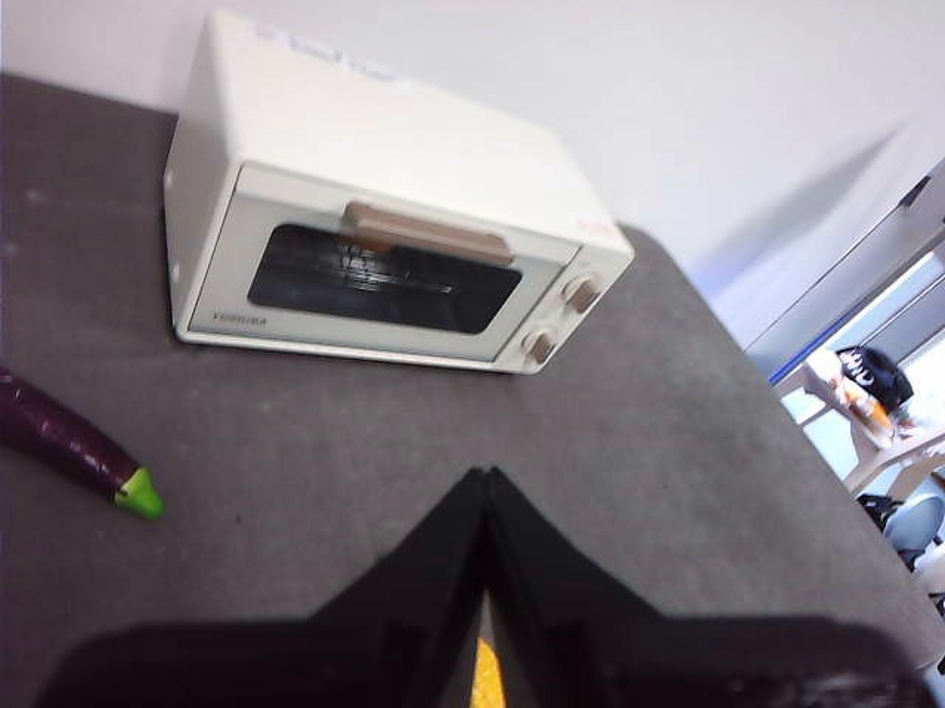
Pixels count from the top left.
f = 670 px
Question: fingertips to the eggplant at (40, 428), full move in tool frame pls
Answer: 0.273 meters left / 0.116 meters down / 0.267 meters forward

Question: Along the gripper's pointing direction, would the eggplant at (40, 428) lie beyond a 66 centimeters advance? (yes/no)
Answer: No

